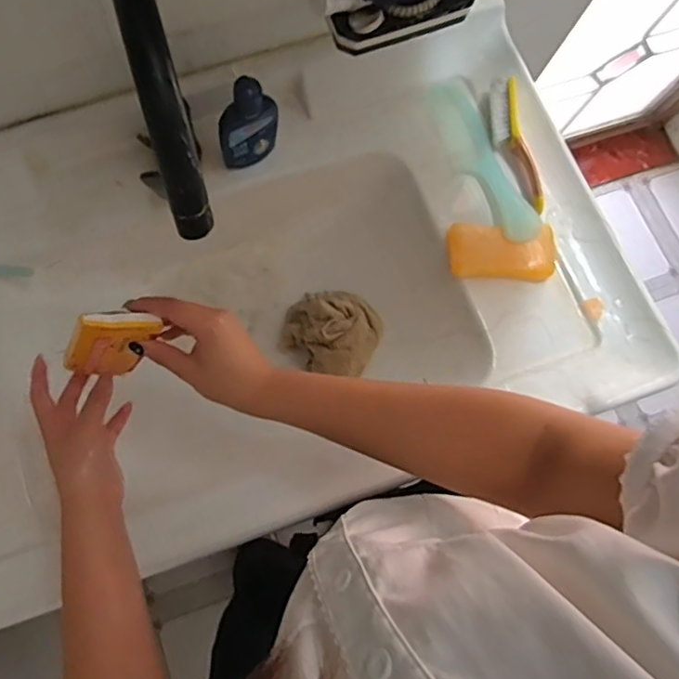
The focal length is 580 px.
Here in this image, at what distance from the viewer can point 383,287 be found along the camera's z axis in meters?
0.69

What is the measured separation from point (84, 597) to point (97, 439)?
0.372 ft

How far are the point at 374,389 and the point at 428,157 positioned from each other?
35.2 cm

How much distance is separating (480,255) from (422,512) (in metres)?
0.31

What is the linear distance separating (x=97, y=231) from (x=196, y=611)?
0.97m

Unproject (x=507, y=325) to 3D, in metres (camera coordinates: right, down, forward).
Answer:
(0.168, -0.017, 0.636)

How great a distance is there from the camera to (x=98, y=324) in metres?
0.41

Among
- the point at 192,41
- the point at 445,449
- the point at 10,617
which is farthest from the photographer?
the point at 192,41

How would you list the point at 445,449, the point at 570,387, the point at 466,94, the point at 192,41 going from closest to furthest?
1. the point at 445,449
2. the point at 192,41
3. the point at 570,387
4. the point at 466,94

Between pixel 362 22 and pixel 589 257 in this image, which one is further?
pixel 589 257

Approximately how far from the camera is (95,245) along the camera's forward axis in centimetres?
61.0

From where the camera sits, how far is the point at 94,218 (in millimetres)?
599

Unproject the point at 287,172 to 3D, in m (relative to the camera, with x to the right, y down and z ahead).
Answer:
(-0.067, -0.201, 0.684)

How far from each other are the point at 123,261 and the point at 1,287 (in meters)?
0.13

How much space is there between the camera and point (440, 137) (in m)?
0.68

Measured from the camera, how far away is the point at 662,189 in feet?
5.66

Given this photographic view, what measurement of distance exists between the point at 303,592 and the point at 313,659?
54 mm

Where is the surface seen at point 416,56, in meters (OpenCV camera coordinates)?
(0.083, -0.326, 0.671)

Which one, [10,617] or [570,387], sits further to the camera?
[570,387]

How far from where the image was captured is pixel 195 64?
58.7 cm

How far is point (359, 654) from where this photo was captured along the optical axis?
0.835 feet

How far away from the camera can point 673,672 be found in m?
0.19

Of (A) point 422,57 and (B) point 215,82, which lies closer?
(B) point 215,82
